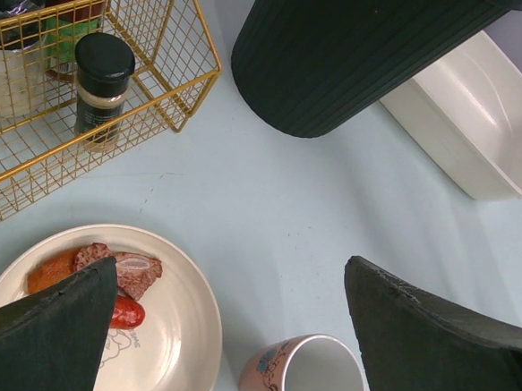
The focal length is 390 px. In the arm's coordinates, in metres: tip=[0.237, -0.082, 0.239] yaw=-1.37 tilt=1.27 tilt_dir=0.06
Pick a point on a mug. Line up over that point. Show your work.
Mug: at (302, 379)
Where the gripper would land: (133, 318)
Gap right in the image ≈ 0.161 m
Gap up in the image ≈ -0.050 m
Image right, in the arm's axes = (cos(yaw), sin(yaw)) = (cos(-1.37), sin(-1.37)) = (0.199, -0.980)
Image up, in the arm's axes = (-sin(yaw), cos(yaw)) = (0.980, 0.199)
Move = gap right × image right + gap up × image up = 0.161 × (0.199, -0.980) + (-0.050) × (0.980, 0.199) = (-0.017, -0.168) m
Goal = tip + move = (0.237, -0.082) + (-0.017, -0.168) = (0.220, -0.250) m
Length of the move = √((-0.017)² + (-0.168)²) = 0.169 m
Lined up before moving (within 0.02 m)? 0.169 ≥ 0.02, so no
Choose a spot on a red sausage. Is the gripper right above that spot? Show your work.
Red sausage: at (127, 318)
Where the gripper would land: (133, 318)
Gap right in the image ≈ -0.005 m
Gap up in the image ≈ 0.001 m
Image right, in the arm's axes = (cos(yaw), sin(yaw)) = (cos(-1.37), sin(-1.37)) = (0.199, -0.980)
Image up, in the arm's axes = (-sin(yaw), cos(yaw)) = (0.980, 0.199)
Move = gap right × image right + gap up × image up = -0.005 × (0.199, -0.980) + 0.001 × (0.980, 0.199) = (0.000, 0.005) m
Goal = tip + move = (0.237, -0.082) + (0.000, 0.005) = (0.237, -0.077) m
Length of the move = √(0.000² + 0.005²) = 0.005 m
Lined up (within 0.02 m)? 0.005 < 0.02, so yes
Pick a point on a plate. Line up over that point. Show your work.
Plate: at (161, 357)
Where the gripper would land: (133, 318)
Gap right in the image ≈ 0.033 m
Gap up in the image ≈ -0.030 m
Image right, in the arm's axes = (cos(yaw), sin(yaw)) = (cos(-1.37), sin(-1.37)) = (0.199, -0.980)
Image up, in the arm's axes = (-sin(yaw), cos(yaw)) = (0.980, 0.199)
Move = gap right × image right + gap up × image up = 0.033 × (0.199, -0.980) + (-0.030) × (0.980, 0.199) = (-0.023, -0.038) m
Goal = tip + move = (0.237, -0.082) + (-0.023, -0.038) = (0.214, -0.120) m
Length of the move = √((-0.023)² + (-0.038)²) = 0.044 m
Lined up before moving (within 0.02 m)? 0.044 ≥ 0.02, so no
